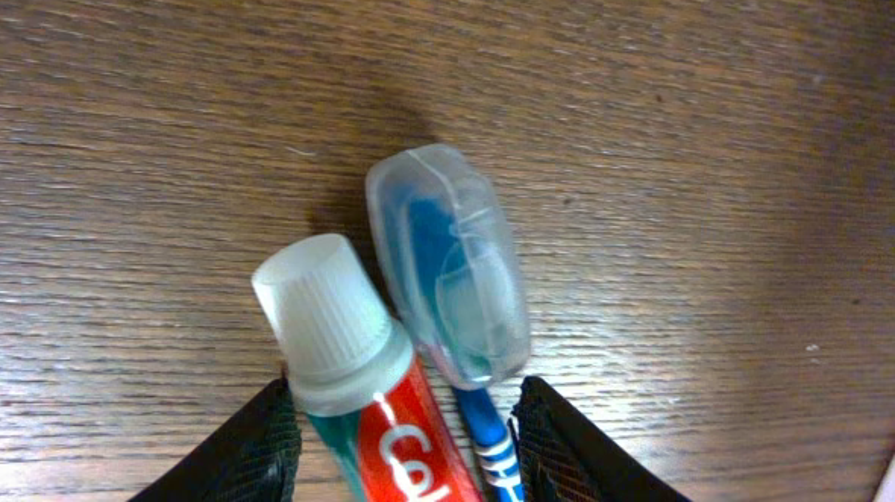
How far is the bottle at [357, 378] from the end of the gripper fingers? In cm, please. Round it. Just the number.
2
